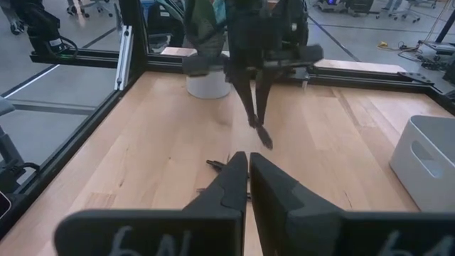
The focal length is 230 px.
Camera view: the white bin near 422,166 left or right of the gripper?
Relative to the end effector, the white bin near 422,166 falls on the right.
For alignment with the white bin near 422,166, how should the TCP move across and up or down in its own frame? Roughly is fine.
To center the white bin near 422,166 on the tool axis, the gripper moves 24 cm right and 9 cm down.
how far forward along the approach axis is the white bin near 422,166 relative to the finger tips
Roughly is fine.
The remaining forward travel before the fingers are even with the white bin near 422,166 is 16 cm.
